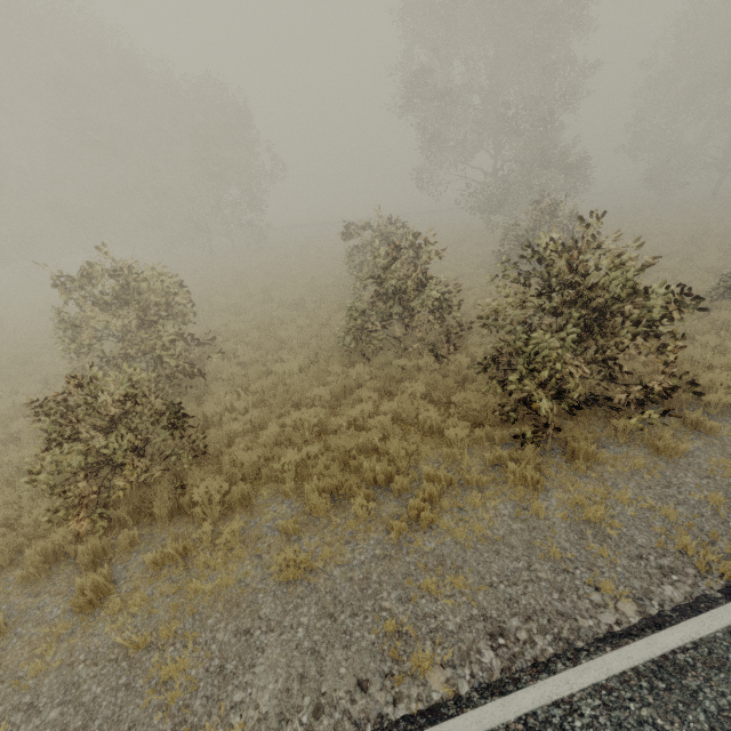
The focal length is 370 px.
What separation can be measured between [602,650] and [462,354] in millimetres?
7114

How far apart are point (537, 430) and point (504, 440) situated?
0.67m

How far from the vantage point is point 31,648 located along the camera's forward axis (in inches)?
173

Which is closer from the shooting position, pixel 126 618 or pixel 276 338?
pixel 126 618

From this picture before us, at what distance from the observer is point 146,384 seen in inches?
265

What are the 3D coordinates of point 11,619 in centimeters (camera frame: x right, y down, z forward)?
(-458, 329, 473)

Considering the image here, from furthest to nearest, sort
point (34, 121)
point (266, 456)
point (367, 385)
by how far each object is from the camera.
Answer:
point (34, 121)
point (367, 385)
point (266, 456)

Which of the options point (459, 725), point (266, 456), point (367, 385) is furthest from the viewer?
point (367, 385)

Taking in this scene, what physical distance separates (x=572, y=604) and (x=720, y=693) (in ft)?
4.13

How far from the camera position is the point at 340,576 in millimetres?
4848

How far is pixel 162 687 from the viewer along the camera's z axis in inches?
154

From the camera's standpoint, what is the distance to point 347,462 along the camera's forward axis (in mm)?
6977

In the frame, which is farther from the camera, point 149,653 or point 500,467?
point 500,467

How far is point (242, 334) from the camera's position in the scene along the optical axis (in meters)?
13.3

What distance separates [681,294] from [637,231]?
21802 mm

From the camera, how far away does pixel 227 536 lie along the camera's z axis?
5117mm

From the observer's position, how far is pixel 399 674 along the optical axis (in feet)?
12.5

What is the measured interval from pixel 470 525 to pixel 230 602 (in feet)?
11.2

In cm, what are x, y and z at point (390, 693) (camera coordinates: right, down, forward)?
(25, 330, 367)

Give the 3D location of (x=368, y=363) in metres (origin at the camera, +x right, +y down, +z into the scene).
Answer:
(0.08, -0.05, 10.52)

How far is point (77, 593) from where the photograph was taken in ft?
15.6

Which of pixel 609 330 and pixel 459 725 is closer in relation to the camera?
pixel 459 725
